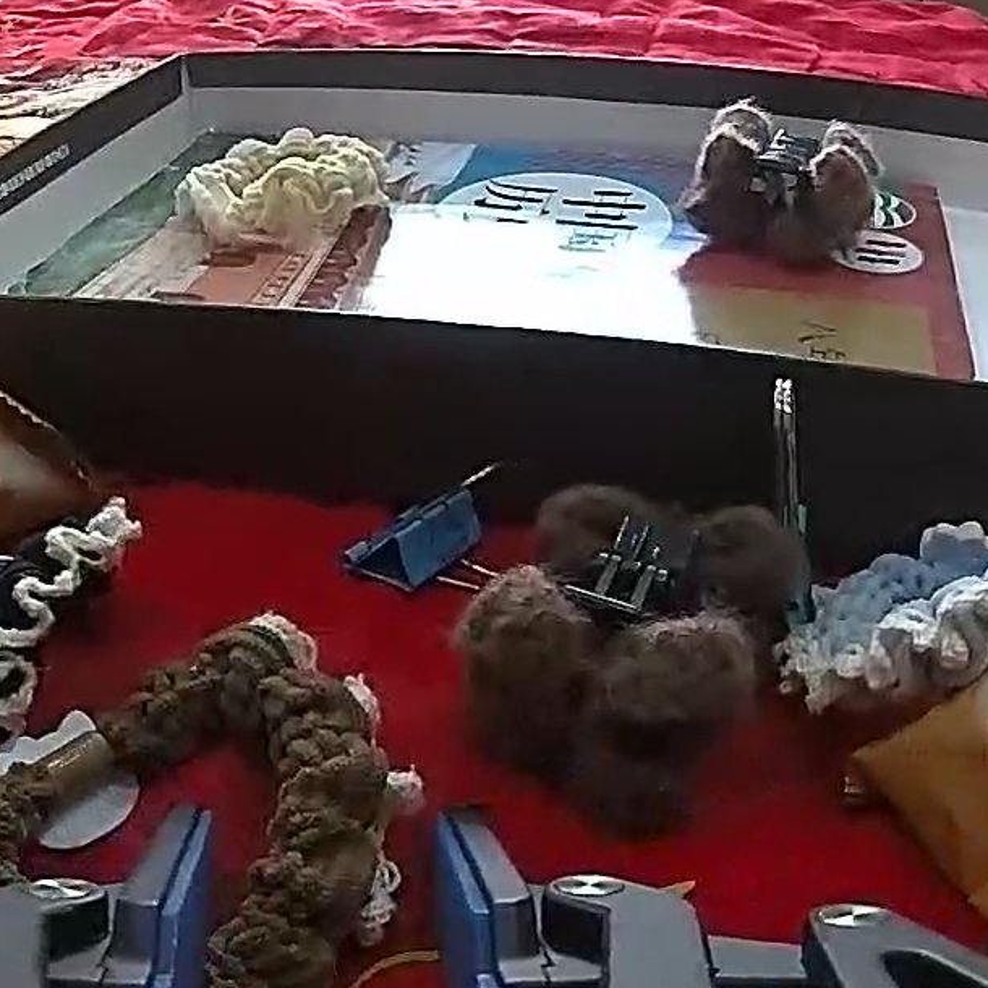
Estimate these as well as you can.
**A vertical partition drawn in the image halfway between the brown fuzzy hair clip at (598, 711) and the brown crochet scrunchie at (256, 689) splits the picture in two. Which part holds the brown crochet scrunchie: left or right?**
Left.

**Seen from in front of a backlit sign showing this photo, does the brown crochet scrunchie appear to the right or left of the brown fuzzy hair clip?**
Left.

